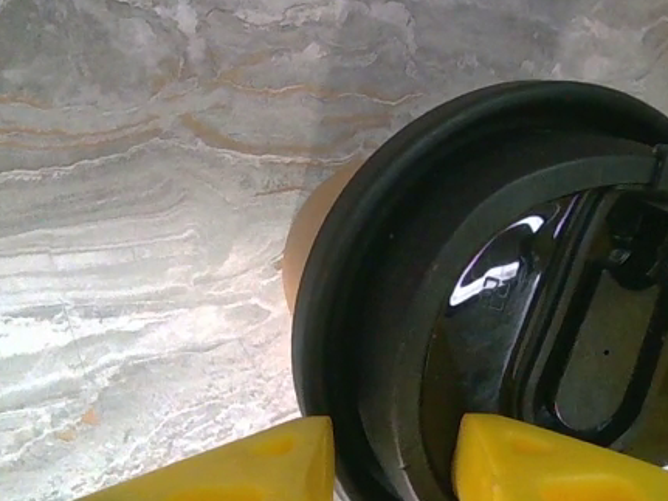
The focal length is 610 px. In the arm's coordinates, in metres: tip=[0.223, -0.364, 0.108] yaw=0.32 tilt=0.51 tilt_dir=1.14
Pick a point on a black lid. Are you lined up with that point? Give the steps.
Black lid: pixel (537, 312)
Spot straight below the gripper: (395, 448)
Gap right in the image ≈ 0.026 m
Gap up in the image ≈ 0.018 m
Image right, in the arm's axes = (cos(yaw), sin(yaw)) = (cos(0.32), sin(0.32)) = (0.949, 0.315)
Image up, in the arm's axes = (-sin(yaw), cos(yaw)) = (-0.315, 0.949)
Move = gap right × image right + gap up × image up = 0.026 × (0.949, 0.315) + 0.018 × (-0.315, 0.949) = (0.019, 0.025) m
New position = tip + move = (0.223, -0.364) + (0.019, 0.025) = (0.242, -0.339) m
Distance to move = √(0.019² + 0.025²) = 0.031 m
Lined up (within 0.02 m)? 0.031 ≥ 0.02, so no
